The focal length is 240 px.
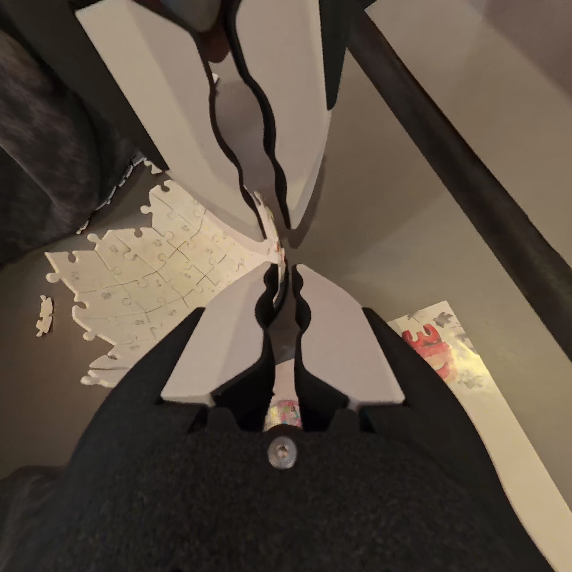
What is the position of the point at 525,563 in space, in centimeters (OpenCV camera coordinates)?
(4.0, 4.6, 4.0)

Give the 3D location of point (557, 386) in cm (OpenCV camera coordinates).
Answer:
(13.3, 4.9, 11.8)

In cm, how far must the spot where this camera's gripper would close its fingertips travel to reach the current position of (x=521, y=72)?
18.8

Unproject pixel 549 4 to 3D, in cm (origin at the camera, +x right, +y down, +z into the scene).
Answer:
(16.1, -17.2, 14.7)

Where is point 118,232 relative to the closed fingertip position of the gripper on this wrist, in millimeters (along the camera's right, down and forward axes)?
(-115, -27, 23)

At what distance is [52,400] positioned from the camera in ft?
0.822

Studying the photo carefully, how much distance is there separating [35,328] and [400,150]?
1.372 ft

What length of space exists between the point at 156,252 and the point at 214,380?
14.6 cm

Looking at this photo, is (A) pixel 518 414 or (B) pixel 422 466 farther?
(A) pixel 518 414

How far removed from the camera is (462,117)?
0.154 meters

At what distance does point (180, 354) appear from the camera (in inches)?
2.91

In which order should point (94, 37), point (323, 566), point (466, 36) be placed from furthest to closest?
1. point (466, 36)
2. point (94, 37)
3. point (323, 566)

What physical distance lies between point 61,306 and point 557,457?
0.419 metres

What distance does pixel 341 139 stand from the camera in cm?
18.3

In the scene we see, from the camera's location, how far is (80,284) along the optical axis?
0.485ft

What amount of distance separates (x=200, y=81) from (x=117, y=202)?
0.826ft

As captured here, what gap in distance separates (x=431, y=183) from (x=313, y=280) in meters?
0.112

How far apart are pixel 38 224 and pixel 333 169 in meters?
0.341

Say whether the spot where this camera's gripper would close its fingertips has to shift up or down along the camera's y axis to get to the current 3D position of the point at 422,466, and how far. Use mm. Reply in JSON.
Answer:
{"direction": "down", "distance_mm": 46}

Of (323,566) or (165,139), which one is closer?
(323,566)

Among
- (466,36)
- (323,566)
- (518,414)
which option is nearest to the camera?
(323,566)

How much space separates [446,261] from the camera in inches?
5.69

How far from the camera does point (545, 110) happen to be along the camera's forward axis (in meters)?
0.139

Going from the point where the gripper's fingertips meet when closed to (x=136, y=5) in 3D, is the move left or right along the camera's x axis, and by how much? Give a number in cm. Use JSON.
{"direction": "left", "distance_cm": 3.9}

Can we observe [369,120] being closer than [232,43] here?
No

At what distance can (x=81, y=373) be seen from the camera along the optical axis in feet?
0.792

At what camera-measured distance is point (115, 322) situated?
151mm
